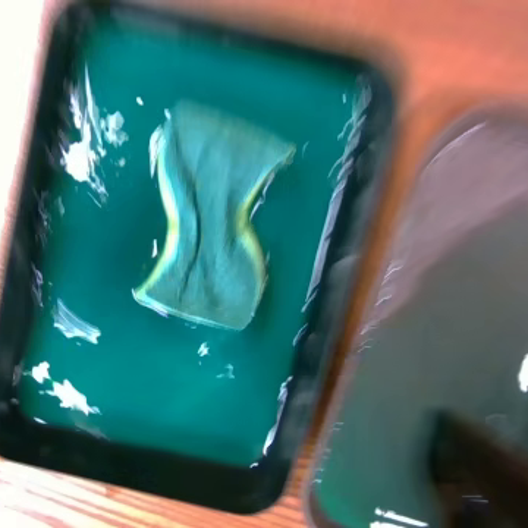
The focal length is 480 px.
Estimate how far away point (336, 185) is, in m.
0.283
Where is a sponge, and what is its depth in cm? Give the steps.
Position in the image: (219, 160)
Edges: (188, 319), (232, 117)
Apparent span = sqrt((232 - 188)**2 + (319 - 117)**2) = 207 px
Real span ~ 11.4 cm
Depth = focal length * real span / apparent span = 480 * 11.4 / 207 = 26.4 cm
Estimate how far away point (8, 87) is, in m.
0.282
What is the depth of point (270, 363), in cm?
30.2
